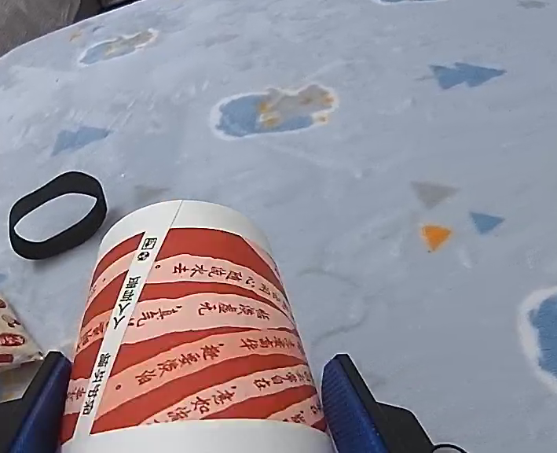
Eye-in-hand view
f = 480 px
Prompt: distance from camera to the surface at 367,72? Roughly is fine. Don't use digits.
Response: Thirty-four centimetres.

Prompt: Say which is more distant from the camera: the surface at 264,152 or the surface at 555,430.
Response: The surface at 264,152.

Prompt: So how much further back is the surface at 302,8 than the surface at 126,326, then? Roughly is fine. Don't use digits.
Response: Thirty-three centimetres.

